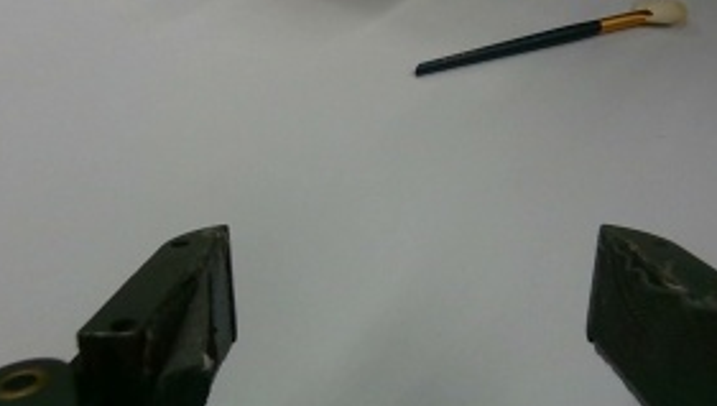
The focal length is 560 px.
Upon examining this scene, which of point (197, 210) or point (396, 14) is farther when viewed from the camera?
point (396, 14)

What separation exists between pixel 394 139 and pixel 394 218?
4.4 cm

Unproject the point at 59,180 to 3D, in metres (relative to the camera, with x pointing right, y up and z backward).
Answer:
(-0.119, 0.009, -0.222)

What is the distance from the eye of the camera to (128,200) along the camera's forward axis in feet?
0.709

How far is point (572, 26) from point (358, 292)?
0.197 m

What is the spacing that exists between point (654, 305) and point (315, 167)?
0.165 m

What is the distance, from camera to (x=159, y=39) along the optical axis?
286mm

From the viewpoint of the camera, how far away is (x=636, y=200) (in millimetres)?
226

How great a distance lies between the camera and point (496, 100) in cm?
26.4

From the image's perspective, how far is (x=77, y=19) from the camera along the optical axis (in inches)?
11.64

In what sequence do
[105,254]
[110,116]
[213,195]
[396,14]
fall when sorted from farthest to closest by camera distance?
1. [396,14]
2. [110,116]
3. [213,195]
4. [105,254]

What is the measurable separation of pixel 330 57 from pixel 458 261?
0.134m

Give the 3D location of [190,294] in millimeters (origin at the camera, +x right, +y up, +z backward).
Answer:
(-24, -13, -80)

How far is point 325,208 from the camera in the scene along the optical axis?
218mm

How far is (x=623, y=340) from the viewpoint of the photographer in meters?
0.090

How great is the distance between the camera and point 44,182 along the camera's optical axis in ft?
0.723

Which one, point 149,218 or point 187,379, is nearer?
point 187,379

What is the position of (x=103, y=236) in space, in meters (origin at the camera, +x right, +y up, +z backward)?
(-0.094, -0.012, -0.204)

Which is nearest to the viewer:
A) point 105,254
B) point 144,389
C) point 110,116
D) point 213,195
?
point 144,389

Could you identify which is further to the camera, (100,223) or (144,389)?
(100,223)

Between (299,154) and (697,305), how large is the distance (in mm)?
180

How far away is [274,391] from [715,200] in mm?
195

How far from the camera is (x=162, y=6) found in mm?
306
